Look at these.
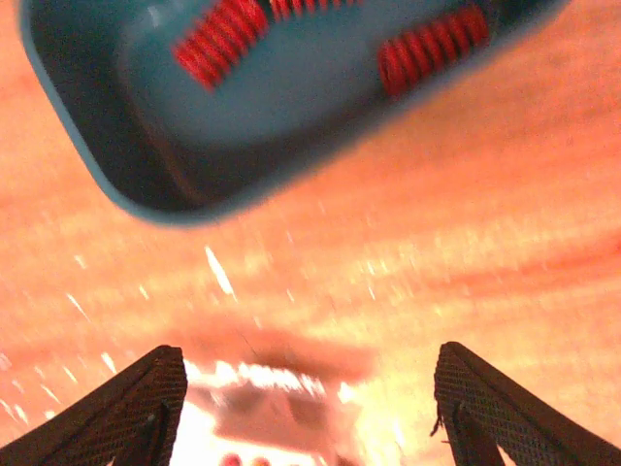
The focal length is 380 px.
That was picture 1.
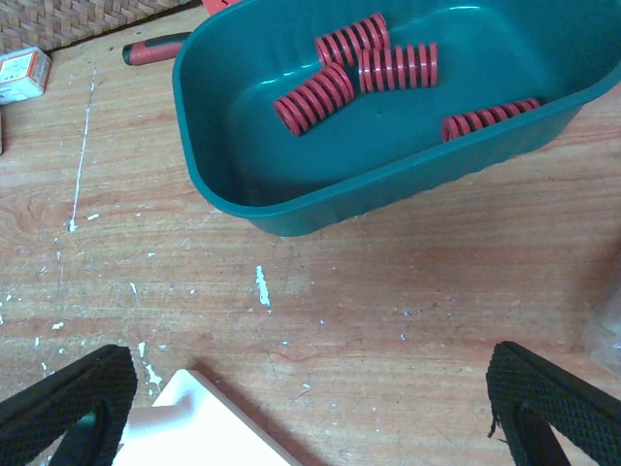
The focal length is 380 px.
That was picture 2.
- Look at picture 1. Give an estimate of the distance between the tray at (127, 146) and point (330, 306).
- 14.5 centimetres
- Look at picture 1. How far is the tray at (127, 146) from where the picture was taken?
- 20.6 centimetres
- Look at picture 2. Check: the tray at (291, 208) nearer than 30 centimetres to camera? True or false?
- true
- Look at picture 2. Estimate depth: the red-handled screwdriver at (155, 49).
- 33.3 centimetres
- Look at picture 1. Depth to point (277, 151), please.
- 22.4 centimetres
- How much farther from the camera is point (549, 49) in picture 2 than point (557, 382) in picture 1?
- 3.4 centimetres
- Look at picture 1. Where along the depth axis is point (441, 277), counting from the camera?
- 21.6 centimetres
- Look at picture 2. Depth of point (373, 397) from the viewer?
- 20.7 centimetres
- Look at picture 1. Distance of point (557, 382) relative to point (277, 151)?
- 20.5 centimetres
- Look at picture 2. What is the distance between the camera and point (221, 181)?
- 24.0 centimetres
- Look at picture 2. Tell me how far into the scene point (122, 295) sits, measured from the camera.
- 26.6 centimetres
